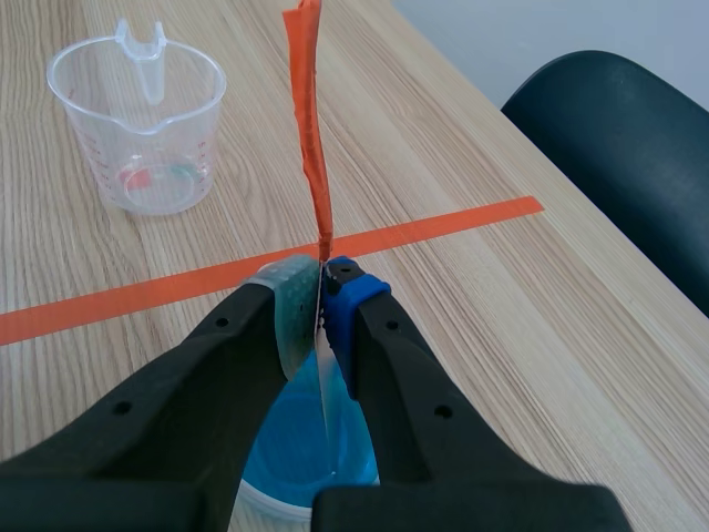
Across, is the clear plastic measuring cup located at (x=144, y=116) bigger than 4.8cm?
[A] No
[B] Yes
B
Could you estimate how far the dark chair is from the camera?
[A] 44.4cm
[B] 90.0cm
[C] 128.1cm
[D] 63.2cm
A
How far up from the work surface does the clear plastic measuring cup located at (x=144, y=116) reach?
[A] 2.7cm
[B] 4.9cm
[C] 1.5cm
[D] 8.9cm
D
